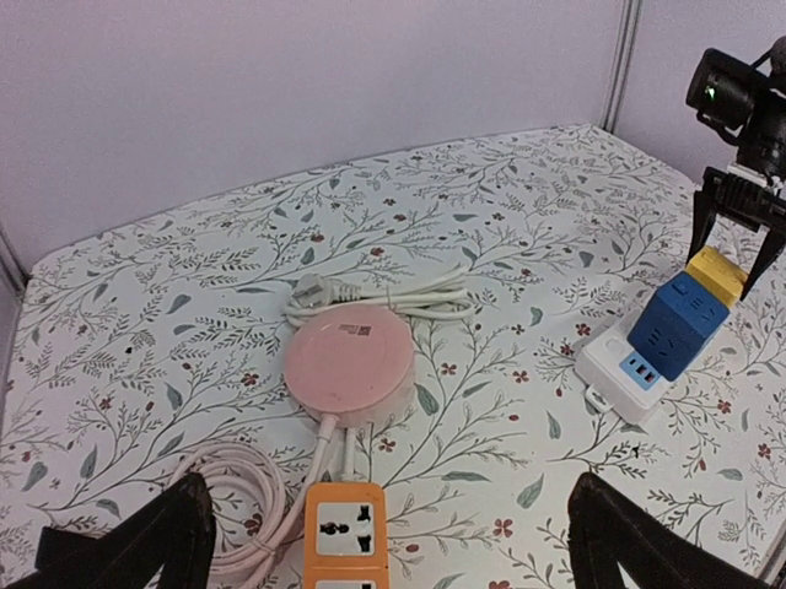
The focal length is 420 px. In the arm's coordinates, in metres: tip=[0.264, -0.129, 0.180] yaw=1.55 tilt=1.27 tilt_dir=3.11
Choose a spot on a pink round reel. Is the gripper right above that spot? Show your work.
Pink round reel: at (350, 358)
Where the gripper would land: (381, 583)
Offset right in the picture ≈ -0.025 m
Offset up in the picture ≈ 0.158 m
Picture right, in the arm's axes = (cos(yaw), sin(yaw)) = (cos(1.55), sin(1.55)) = (0.021, 1.000)
Picture up, in the arm's axes = (-sin(yaw), cos(yaw)) = (-1.000, 0.021)
Move = offset right × picture right + offset up × picture up = -0.025 × (0.021, 1.000) + 0.158 × (-1.000, 0.021) = (-0.159, -0.022) m
Target = tip + move = (0.264, -0.129) + (-0.159, -0.022) = (0.105, -0.151) m
Distance to move = √((-0.159)² + (-0.022)²) = 0.161 m
Lined up (within 0.02 m)? 0.161 ≥ 0.02, so no
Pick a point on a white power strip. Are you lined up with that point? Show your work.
White power strip: at (623, 383)
Where the gripper would land: (381, 583)
Offset right in the picture ≈ 0.189 m
Offset up in the picture ≈ 0.132 m
Picture right, in the arm's axes = (cos(yaw), sin(yaw)) = (cos(1.55), sin(1.55)) = (0.021, 1.000)
Picture up, in the arm's axes = (-sin(yaw), cos(yaw)) = (-1.000, 0.021)
Move = offset right × picture right + offset up × picture up = 0.189 × (0.021, 1.000) + 0.132 × (-1.000, 0.021) = (-0.128, 0.192) m
Target = tip + move = (0.264, -0.129) + (-0.128, 0.192) = (0.136, 0.063) m
Distance to move = √((-0.128)² + 0.192²) = 0.231 m
Lined up (within 0.02 m)? 0.231 ≥ 0.02, so no
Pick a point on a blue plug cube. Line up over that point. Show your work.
Blue plug cube: at (683, 315)
Where the gripper would land: (381, 583)
Offset right in the picture ≈ 0.227 m
Offset up in the picture ≈ 0.150 m
Picture right, in the arm's axes = (cos(yaw), sin(yaw)) = (cos(1.55), sin(1.55)) = (0.021, 1.000)
Picture up, in the arm's axes = (-sin(yaw), cos(yaw)) = (-1.000, 0.021)
Move = offset right × picture right + offset up × picture up = 0.227 × (0.021, 1.000) + 0.150 × (-1.000, 0.021) = (-0.145, 0.230) m
Target = tip + move = (0.264, -0.129) + (-0.145, 0.230) = (0.119, 0.101) m
Distance to move = √((-0.145)² + 0.230²) = 0.272 m
Lined up already (within 0.02 m)? 0.272 ≥ 0.02, so no
